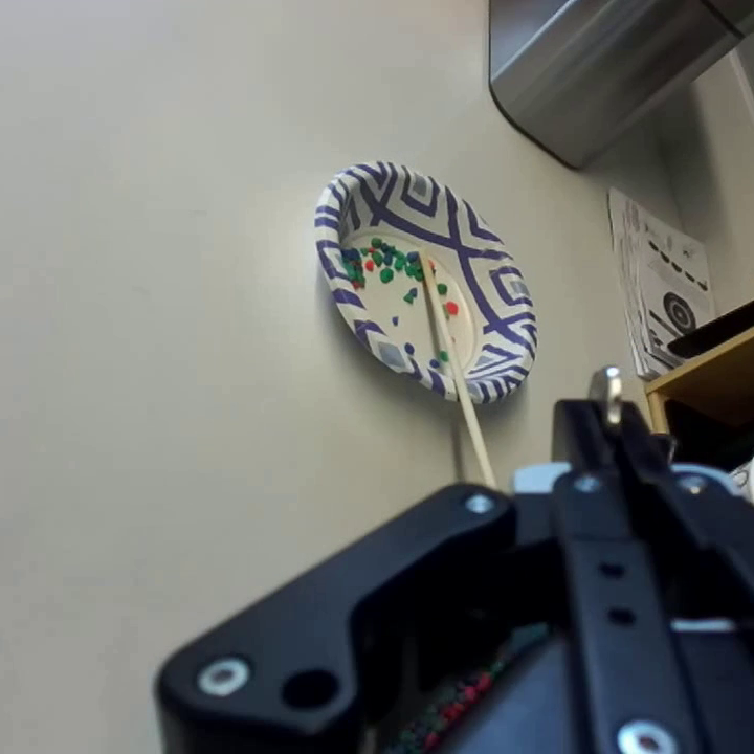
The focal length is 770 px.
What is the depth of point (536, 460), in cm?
45.9
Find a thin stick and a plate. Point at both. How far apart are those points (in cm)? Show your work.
Thin stick: at (431, 284), depth: about 45.0 cm
Plate: at (385, 211), depth: about 44.3 cm
Offset across the image: about 4.9 cm
Depth offset = 45.0 - 44.3 = 0.7 cm
Total distance = sqrt(offset across the image^2 + depth offset^2) = sqrt(4.9^2 + 0.7^2) = 4.9 cm
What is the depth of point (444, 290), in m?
0.464
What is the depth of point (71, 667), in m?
0.252
